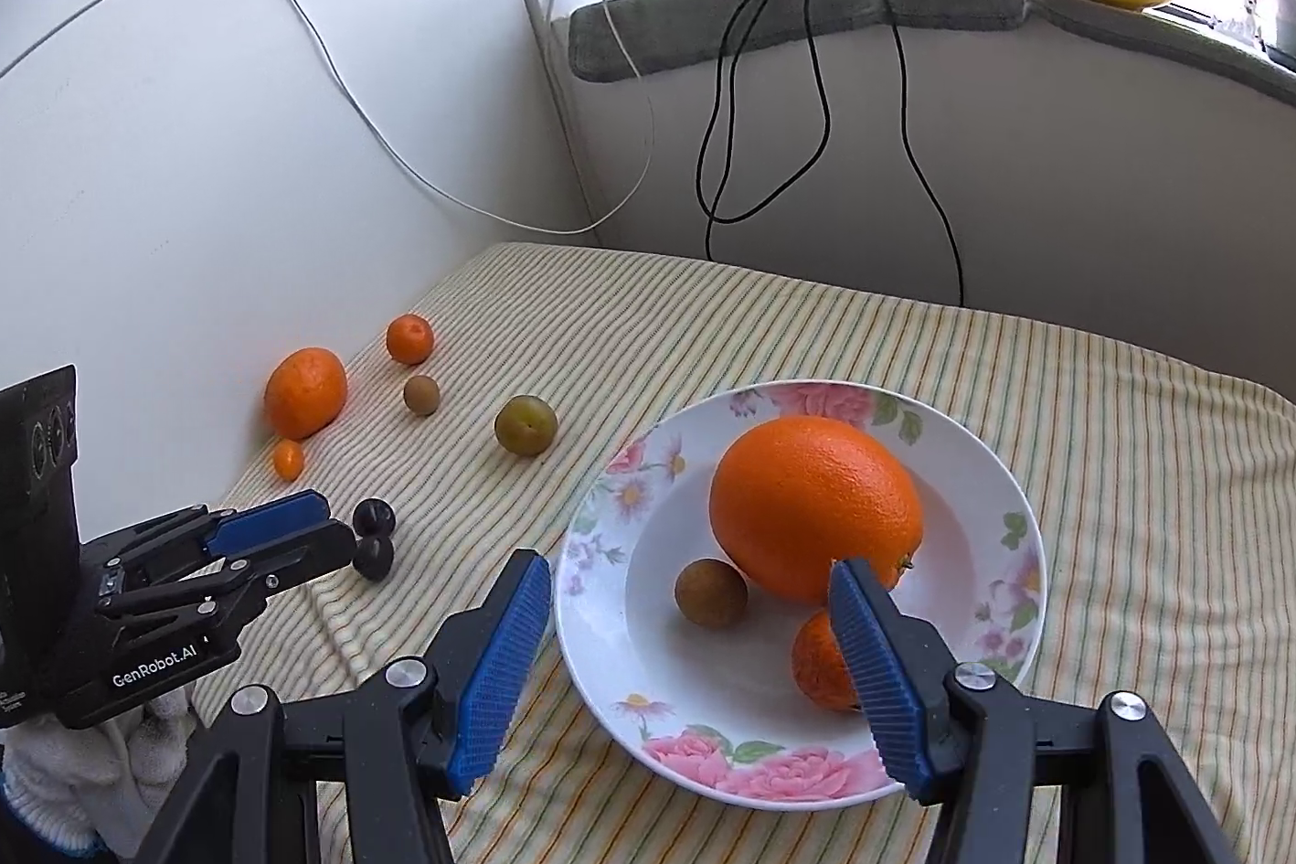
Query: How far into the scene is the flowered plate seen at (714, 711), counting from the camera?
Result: 168 millimeters
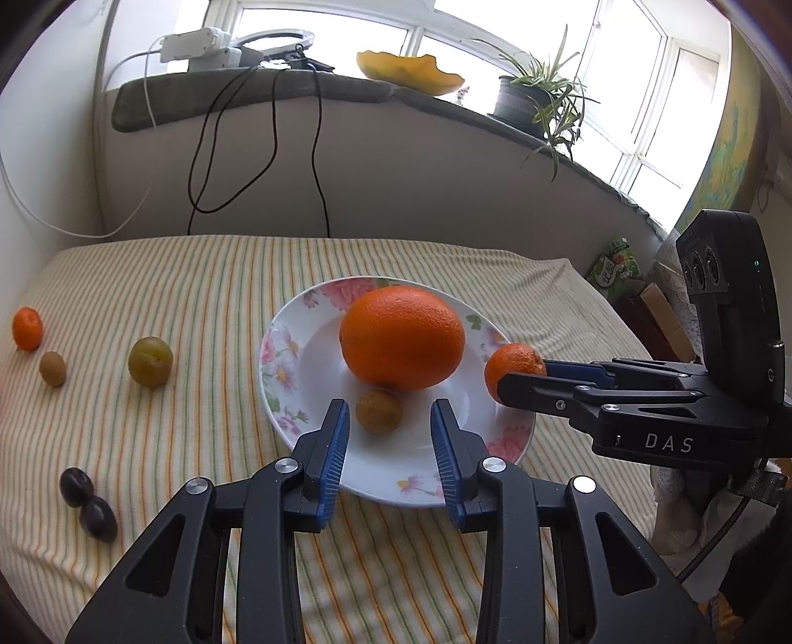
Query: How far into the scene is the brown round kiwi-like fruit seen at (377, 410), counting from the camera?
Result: 163 millimeters
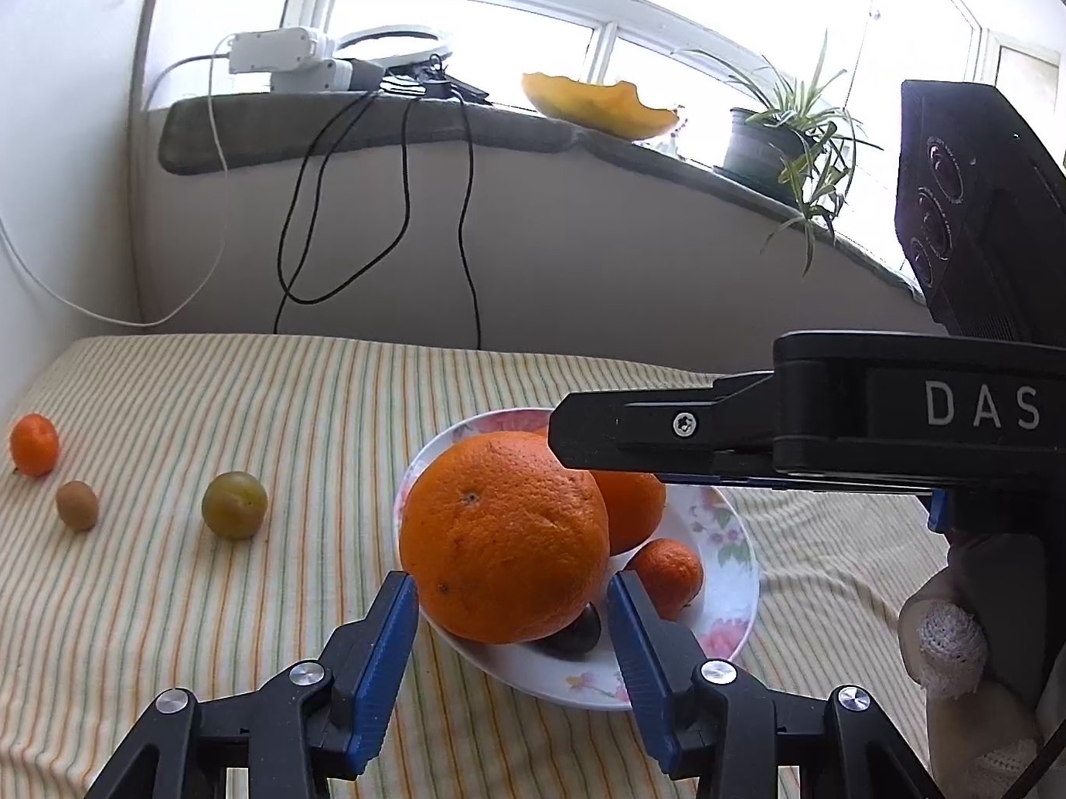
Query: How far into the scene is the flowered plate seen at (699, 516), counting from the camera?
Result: 246 millimeters
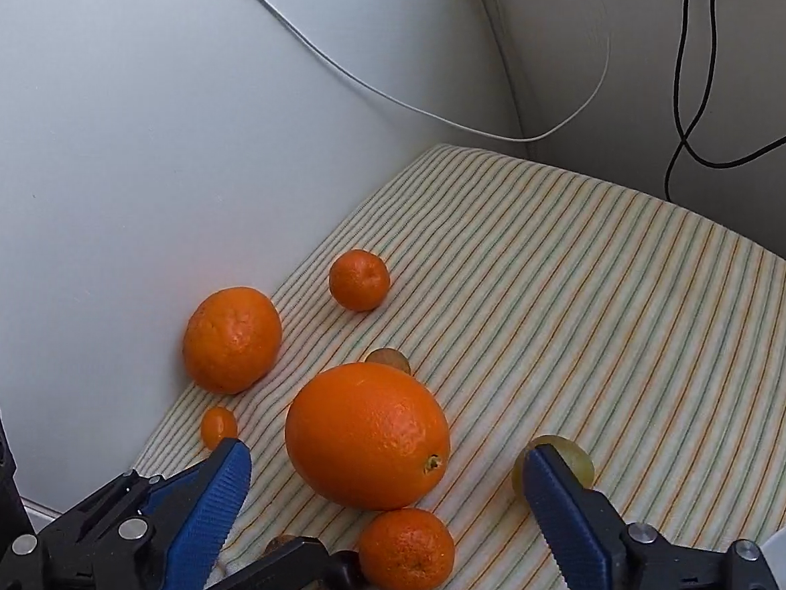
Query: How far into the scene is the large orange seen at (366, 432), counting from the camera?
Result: 150 millimeters
